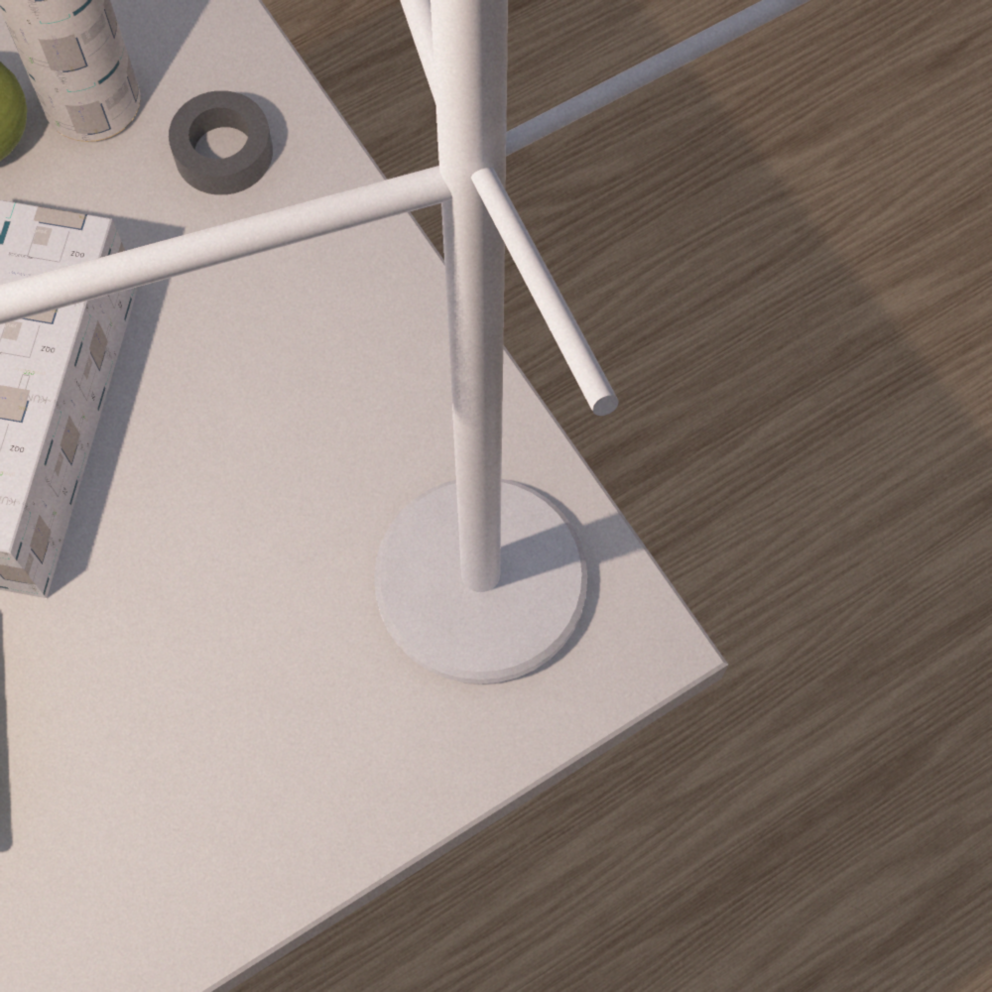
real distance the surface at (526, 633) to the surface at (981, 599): 3.4ft
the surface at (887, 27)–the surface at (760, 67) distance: 0.5ft
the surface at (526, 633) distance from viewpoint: 2.7ft
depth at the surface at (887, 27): 6.5ft
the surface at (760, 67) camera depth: 6.5ft
